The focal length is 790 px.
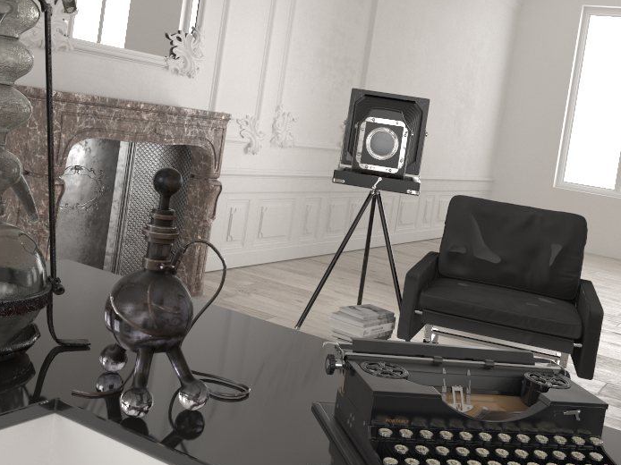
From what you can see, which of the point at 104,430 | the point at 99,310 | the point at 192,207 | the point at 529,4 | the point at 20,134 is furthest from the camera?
the point at 529,4

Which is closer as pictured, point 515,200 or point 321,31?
point 321,31

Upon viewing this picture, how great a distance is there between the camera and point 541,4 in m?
11.2

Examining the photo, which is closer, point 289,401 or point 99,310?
point 289,401

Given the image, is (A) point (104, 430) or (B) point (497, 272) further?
(B) point (497, 272)

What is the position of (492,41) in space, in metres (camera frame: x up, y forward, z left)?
(2.62, 10.66, -2.51)

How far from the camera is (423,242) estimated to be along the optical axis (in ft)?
31.6

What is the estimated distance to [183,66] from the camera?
17.8 ft

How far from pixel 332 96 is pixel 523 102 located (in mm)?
5126

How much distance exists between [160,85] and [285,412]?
14.7 ft

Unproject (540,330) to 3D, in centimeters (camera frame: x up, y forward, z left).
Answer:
(-47, 388, -112)

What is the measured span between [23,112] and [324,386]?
0.60 meters

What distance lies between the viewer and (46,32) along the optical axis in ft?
3.74

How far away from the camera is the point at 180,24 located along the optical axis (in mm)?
5342

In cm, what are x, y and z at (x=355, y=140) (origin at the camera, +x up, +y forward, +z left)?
(54, 463, -27)

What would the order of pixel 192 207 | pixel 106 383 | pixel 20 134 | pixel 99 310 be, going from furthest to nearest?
pixel 192 207 → pixel 20 134 → pixel 99 310 → pixel 106 383

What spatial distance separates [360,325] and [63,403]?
2.96 meters

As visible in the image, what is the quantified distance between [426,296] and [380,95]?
1.54m

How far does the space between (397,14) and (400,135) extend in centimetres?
393

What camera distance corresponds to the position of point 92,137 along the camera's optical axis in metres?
4.28

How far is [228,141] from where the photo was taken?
605 cm

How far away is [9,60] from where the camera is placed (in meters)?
1.07

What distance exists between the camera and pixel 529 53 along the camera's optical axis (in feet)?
37.3
